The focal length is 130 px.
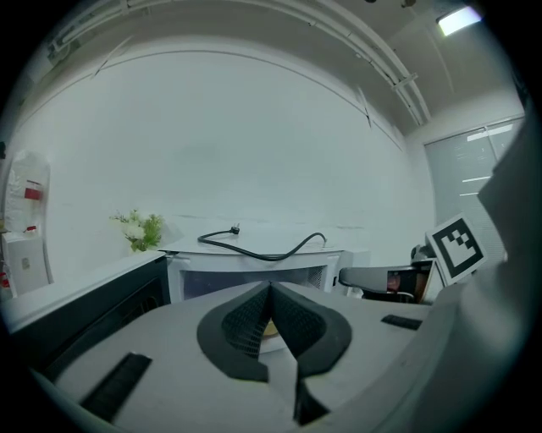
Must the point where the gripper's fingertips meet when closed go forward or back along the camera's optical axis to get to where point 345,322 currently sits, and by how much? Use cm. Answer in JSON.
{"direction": "back", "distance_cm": 6.5}

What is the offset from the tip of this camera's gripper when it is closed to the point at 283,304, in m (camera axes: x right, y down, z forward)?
(0.001, 0.012, -0.027)

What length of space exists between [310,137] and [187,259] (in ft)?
2.58

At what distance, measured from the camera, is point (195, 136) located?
1.480 feet

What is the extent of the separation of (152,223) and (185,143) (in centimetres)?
35.1

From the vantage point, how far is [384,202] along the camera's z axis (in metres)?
0.89

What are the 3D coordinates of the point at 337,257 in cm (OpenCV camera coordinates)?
(14.9, 9.2, 26.2)

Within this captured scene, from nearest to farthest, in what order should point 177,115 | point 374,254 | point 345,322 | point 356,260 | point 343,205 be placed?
1. point 345,322
2. point 356,260
3. point 177,115
4. point 343,205
5. point 374,254

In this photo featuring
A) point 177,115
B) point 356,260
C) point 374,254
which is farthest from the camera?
point 374,254

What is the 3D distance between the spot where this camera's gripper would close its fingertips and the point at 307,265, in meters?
0.15

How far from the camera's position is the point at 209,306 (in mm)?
62

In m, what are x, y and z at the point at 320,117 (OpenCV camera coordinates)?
(0.325, -0.655, 0.691)

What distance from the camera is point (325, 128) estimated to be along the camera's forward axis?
0.69 metres

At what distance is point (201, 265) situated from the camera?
0.18 m

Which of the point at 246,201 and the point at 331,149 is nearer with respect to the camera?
the point at 246,201

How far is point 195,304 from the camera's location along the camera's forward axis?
0.203ft

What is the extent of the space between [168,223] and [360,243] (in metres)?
1.04

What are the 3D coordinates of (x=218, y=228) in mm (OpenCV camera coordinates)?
(-204, 47, 468)

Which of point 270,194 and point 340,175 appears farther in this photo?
point 340,175

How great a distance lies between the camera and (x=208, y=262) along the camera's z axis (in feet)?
0.60

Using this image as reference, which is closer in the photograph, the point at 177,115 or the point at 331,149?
the point at 177,115

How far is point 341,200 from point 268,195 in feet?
1.48

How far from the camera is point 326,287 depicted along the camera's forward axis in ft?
0.84

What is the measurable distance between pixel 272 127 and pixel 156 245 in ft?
2.39

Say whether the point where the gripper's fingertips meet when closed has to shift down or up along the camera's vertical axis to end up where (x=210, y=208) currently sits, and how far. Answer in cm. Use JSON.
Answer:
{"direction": "up", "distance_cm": 8.5}

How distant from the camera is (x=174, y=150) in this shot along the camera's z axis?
0.42 meters
